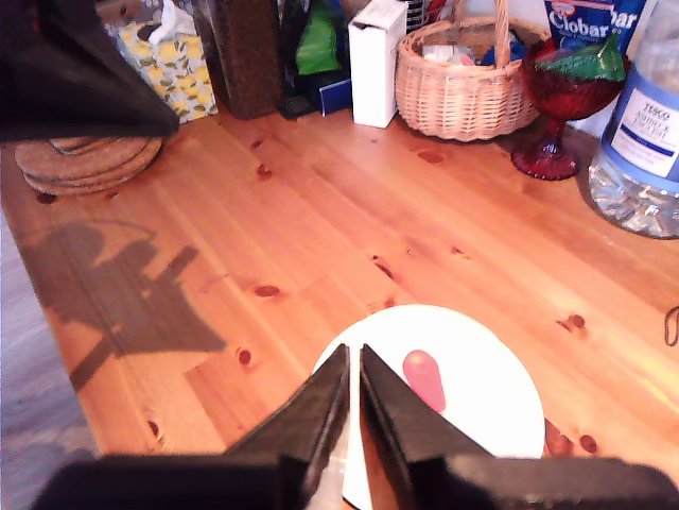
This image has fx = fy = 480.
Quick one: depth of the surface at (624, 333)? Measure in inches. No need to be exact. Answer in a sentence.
It's about 19 inches away.
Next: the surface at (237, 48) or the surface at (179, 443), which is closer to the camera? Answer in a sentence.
The surface at (179, 443) is closest.
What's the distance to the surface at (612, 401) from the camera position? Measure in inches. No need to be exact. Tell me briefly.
Maybe 17 inches.
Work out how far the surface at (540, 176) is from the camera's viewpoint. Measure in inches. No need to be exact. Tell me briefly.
26 inches or so.
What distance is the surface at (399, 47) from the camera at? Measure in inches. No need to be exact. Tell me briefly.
About 28 inches.
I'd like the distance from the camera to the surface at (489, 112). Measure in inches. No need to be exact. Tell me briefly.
27 inches.
